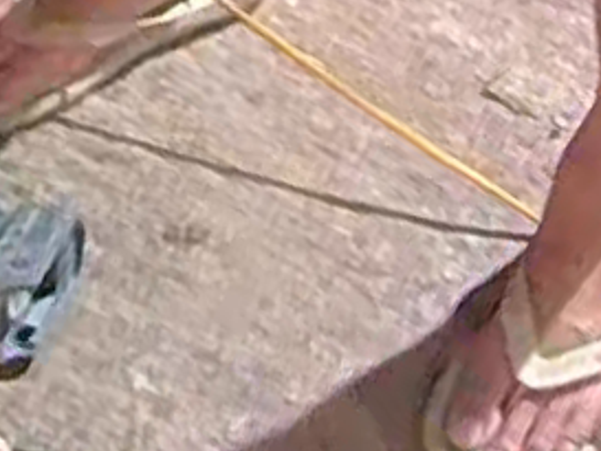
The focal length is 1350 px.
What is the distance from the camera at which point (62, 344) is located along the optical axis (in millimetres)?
834

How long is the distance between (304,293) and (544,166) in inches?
7.55

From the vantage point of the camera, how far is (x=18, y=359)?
0.81m

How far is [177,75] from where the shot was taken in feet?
3.10

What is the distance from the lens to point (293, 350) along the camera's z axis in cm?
83.3

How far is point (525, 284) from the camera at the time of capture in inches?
31.19

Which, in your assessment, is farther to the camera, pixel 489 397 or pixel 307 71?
pixel 307 71

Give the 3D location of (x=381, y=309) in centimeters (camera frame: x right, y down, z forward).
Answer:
(5.2, 5.3, 85.1)

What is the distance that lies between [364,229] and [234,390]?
0.480ft

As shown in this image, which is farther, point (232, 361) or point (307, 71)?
point (307, 71)

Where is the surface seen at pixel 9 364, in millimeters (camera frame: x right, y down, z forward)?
(-172, 82, 807)

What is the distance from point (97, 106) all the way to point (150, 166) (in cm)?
6.1

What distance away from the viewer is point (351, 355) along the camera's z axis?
0.83 meters

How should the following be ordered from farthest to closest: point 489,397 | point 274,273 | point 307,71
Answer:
1. point 307,71
2. point 274,273
3. point 489,397

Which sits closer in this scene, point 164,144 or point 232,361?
point 232,361

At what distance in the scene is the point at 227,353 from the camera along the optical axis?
0.83m

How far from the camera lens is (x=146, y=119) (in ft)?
3.05

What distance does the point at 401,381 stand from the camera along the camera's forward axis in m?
0.82

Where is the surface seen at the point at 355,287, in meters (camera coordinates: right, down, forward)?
(0.035, 0.040, 0.863)

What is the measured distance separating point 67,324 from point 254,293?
11.8cm

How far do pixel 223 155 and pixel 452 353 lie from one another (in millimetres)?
217

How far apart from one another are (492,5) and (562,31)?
56 millimetres

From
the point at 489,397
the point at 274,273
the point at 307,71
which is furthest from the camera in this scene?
the point at 307,71
